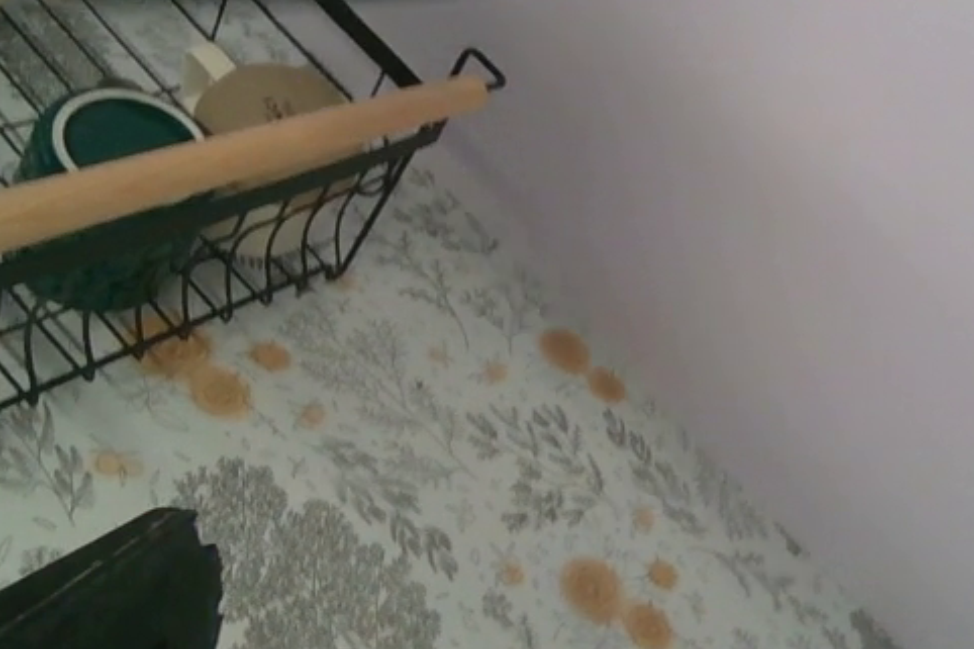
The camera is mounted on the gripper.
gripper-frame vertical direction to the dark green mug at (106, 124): down
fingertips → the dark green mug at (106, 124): 410mm
